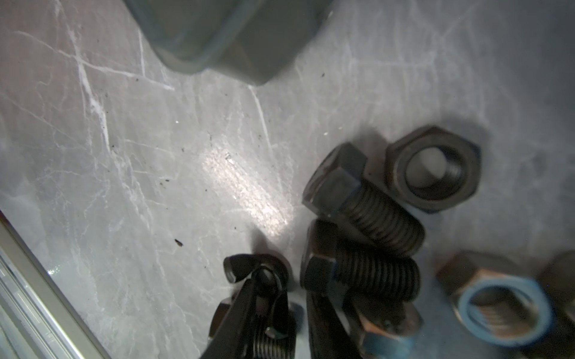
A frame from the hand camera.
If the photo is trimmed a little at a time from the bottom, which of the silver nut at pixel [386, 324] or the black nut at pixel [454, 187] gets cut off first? The silver nut
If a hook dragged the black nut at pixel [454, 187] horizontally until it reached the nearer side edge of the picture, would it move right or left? Right
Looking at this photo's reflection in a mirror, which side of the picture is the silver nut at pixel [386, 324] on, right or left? Left
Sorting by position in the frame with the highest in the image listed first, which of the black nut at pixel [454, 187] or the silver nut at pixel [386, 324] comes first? The black nut
